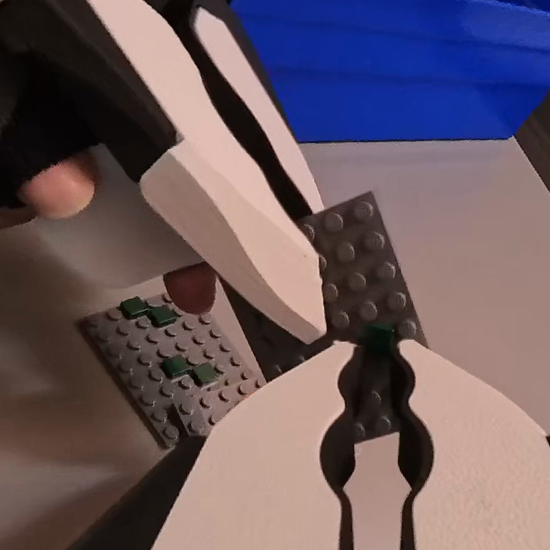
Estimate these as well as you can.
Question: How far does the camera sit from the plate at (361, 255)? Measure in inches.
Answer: 5.5

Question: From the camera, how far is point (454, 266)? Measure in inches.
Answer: 12.7

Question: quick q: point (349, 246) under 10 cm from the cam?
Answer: No

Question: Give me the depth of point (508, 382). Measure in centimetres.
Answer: 27.1

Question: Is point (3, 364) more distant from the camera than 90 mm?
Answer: Yes

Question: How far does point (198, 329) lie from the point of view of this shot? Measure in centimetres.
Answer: 24.4

